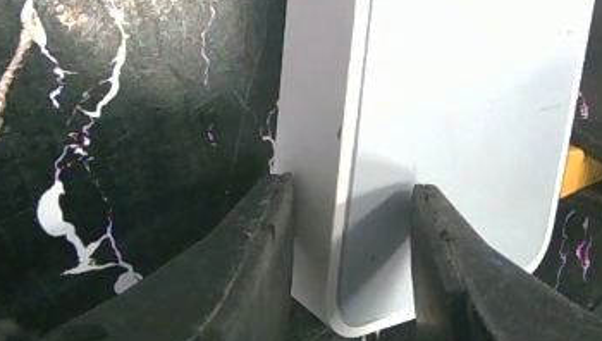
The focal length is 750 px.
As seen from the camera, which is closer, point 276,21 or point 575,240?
point 276,21

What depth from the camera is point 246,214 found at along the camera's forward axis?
0.122 m

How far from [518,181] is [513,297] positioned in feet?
0.275

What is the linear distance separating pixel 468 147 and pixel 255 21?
51 mm

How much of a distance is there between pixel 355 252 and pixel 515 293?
0.191ft

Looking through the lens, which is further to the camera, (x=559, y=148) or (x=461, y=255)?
(x=559, y=148)

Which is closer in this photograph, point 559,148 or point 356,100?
point 356,100

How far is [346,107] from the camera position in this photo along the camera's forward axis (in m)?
0.132

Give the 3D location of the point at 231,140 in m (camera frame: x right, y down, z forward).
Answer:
(-0.013, -0.006, 0.147)

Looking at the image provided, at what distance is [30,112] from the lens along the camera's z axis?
0.124 meters

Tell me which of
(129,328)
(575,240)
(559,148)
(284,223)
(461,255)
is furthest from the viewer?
(575,240)

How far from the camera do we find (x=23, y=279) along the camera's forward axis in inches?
5.24

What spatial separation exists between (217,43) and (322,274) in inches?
1.91

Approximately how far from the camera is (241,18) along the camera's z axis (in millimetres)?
139

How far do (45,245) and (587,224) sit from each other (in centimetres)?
16.8

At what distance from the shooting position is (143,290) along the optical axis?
0.093 m

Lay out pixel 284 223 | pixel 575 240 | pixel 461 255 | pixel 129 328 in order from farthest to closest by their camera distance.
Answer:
1. pixel 575 240
2. pixel 284 223
3. pixel 461 255
4. pixel 129 328

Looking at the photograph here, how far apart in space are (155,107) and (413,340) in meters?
0.102

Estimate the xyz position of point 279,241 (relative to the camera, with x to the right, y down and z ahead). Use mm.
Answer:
(-3, 11, 117)

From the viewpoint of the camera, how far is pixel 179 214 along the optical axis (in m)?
0.146

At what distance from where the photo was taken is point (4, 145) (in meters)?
0.123

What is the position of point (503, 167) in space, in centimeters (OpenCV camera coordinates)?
(4.5, -0.1, 16.1)

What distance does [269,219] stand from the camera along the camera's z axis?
0.391ft
